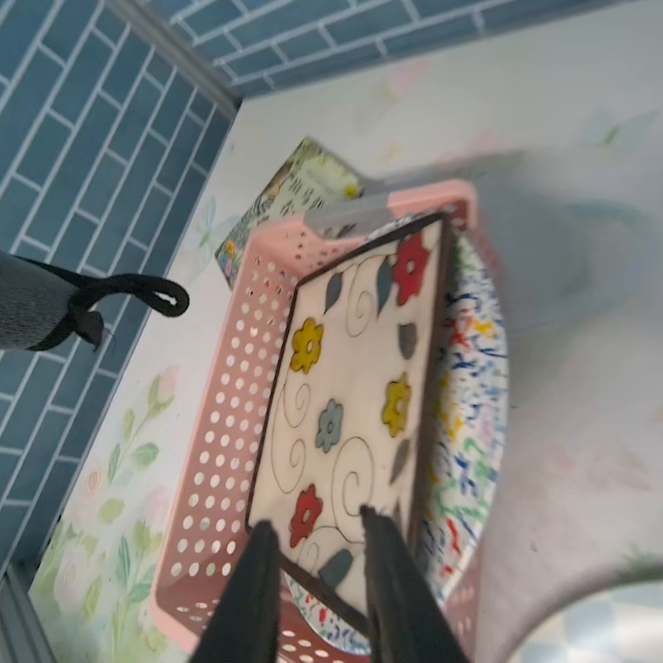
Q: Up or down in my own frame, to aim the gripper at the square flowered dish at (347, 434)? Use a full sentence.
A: To aim directly at the square flowered dish at (347, 434), the end effector must shift, in its own frame, down.
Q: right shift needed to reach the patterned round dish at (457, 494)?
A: yep
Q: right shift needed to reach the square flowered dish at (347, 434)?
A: yep
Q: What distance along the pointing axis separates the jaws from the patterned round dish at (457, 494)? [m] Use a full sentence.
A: The patterned round dish at (457, 494) lies ahead of the gripper tips, along the gripper axis, by 0.085 meters.
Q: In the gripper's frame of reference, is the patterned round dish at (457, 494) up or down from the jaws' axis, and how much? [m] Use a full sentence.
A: The gripper's vertical error to the patterned round dish at (457, 494), expressed in its own frame, is 0.091 meters down.
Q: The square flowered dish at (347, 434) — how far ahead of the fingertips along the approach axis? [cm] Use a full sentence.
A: Moving straight along its axis, the tool tip reaches the level of the square flowered dish at (347, 434) after 15.9 centimeters.
